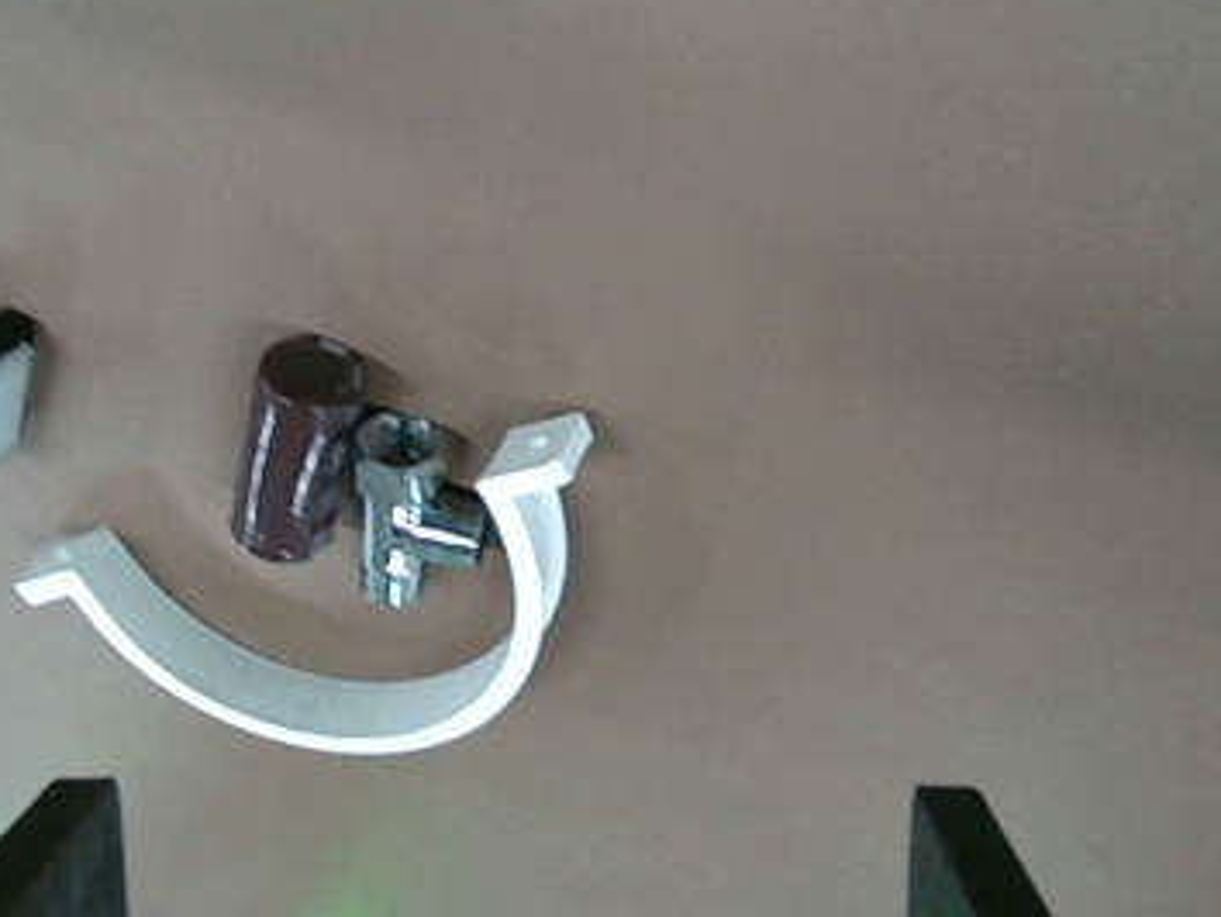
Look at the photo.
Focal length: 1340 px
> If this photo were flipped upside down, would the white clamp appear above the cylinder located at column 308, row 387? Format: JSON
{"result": "yes"}
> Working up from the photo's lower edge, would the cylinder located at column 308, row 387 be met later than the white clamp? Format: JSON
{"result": "yes"}
